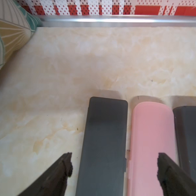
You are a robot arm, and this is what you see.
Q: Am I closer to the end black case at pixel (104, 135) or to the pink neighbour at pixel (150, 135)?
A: end black case
